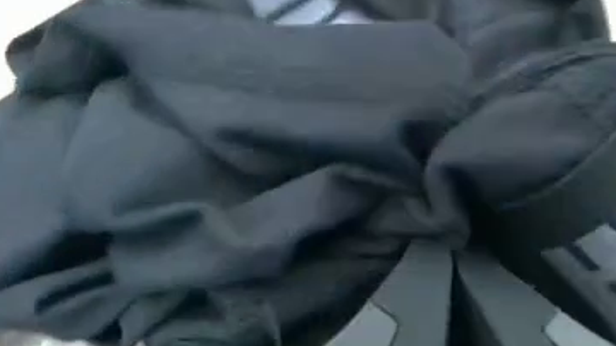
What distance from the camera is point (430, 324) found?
0.068 m

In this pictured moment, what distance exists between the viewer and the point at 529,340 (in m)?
0.062

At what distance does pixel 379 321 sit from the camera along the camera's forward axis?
6.9cm

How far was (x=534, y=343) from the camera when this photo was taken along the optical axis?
0.062m

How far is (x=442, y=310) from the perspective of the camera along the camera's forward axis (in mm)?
72

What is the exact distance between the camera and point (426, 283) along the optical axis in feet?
0.262

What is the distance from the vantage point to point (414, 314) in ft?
0.232
